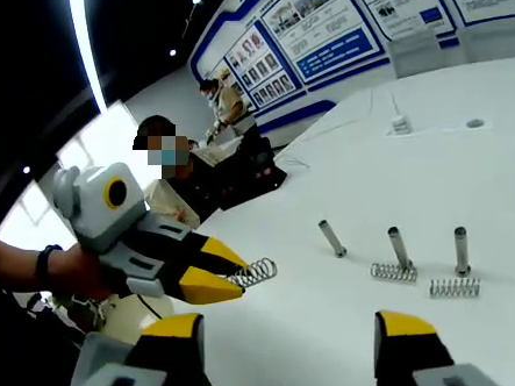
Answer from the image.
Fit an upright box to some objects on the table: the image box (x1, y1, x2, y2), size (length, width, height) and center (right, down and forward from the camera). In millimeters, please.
1. metal pin: [455, 227, 471, 277], [16, 10, 57], [180, 55, 157] mm

